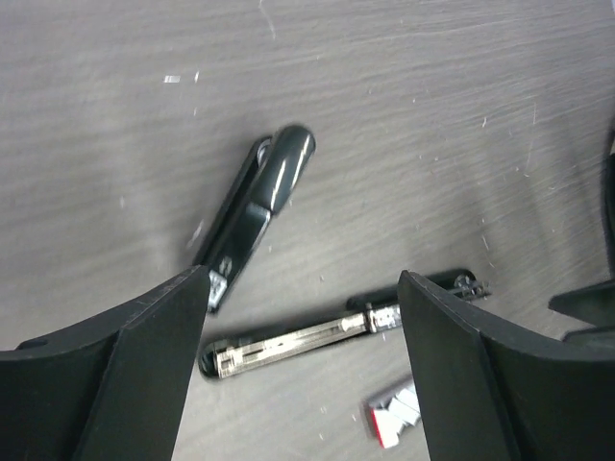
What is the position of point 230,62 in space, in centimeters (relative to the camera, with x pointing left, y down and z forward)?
(6.3, -13.7, 30.4)

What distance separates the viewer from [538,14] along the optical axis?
0.476 meters

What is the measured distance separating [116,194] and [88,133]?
4.6 cm

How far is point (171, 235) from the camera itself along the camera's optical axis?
28.0cm

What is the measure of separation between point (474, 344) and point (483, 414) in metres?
0.014

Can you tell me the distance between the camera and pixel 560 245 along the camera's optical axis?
1.556 feet

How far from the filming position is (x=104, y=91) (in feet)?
0.868

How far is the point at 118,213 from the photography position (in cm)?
26.5

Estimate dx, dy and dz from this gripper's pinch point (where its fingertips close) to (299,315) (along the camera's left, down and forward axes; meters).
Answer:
(0.005, 0.054, 0.170)

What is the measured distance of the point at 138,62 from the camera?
275 millimetres

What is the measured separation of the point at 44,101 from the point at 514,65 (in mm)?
487

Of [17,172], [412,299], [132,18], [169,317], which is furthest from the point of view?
[132,18]

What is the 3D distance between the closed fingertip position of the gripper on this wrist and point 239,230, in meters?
0.113

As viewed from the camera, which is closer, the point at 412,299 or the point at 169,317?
the point at 169,317

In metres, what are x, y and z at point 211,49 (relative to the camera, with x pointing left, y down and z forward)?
(0.076, -0.146, 0.298)

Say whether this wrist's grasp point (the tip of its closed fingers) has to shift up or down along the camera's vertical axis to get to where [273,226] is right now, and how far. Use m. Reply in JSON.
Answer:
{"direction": "up", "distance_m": 0.022}

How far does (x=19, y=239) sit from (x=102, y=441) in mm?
223

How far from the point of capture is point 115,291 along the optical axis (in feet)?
0.860

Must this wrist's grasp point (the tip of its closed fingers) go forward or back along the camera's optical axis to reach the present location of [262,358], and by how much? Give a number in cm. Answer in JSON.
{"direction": "forward", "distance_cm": 12.9}

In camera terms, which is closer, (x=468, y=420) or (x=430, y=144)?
(x=468, y=420)

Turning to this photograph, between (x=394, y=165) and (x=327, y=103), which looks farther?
(x=394, y=165)

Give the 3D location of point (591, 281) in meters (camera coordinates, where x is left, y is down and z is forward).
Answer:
(-0.381, 0.067, 0.500)

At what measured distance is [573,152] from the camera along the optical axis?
49.4cm

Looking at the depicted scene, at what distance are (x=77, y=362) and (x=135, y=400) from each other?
0.028 meters

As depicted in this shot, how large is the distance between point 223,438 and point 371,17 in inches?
15.66

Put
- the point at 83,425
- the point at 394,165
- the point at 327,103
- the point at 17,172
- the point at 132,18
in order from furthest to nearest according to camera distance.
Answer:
1. the point at 394,165
2. the point at 327,103
3. the point at 132,18
4. the point at 17,172
5. the point at 83,425

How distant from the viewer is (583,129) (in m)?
0.507
